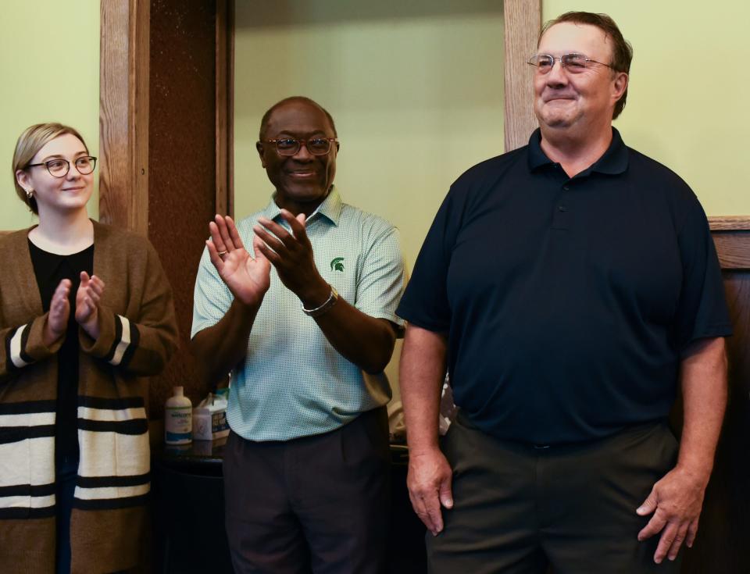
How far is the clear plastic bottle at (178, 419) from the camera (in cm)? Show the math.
Edges: (178, 385), (178, 445)
Physical size ≈ 18.3 cm
Size in pixels = 445 − 385 = 60 px
Focal length ≈ 850 px
Distance = focal length × physical size ÷ size in pixels = 850 × 18.3 ÷ 60 = 259.2 cm
